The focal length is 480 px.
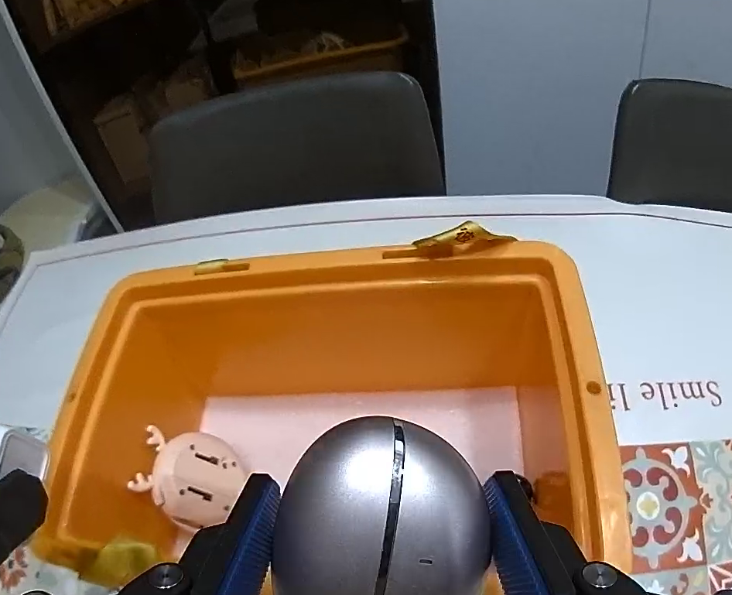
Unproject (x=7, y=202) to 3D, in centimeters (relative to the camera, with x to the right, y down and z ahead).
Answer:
(-137.8, -42.3, 144.3)

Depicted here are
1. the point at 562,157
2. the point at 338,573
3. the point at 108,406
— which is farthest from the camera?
the point at 562,157

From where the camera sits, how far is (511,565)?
0.277ft

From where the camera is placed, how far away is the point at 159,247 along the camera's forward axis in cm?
56.4

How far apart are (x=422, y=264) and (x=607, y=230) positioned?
30.5cm

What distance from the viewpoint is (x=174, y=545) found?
0.297 meters

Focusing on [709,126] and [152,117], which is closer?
[709,126]

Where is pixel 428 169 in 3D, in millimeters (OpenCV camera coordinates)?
(75, -158, 569)

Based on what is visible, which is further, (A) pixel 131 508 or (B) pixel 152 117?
(B) pixel 152 117

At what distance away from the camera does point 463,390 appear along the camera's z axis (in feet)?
1.148

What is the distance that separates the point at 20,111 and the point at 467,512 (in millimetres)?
1735

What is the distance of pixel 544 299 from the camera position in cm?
25.0

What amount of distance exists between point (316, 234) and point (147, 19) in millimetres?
1137

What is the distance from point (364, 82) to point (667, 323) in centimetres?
42.1

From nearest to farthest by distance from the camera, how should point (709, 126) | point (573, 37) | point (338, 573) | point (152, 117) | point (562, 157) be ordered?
point (338, 573), point (709, 126), point (573, 37), point (562, 157), point (152, 117)

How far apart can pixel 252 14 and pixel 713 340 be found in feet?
4.251

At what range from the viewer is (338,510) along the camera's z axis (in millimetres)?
93

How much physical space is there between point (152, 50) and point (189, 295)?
1247mm

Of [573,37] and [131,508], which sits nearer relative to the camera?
[131,508]

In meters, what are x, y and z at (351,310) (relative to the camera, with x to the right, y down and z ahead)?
(-0.009, 0.008, 0.290)

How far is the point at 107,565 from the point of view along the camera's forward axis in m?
0.168

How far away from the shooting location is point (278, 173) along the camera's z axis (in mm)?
585

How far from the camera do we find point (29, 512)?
0.101m
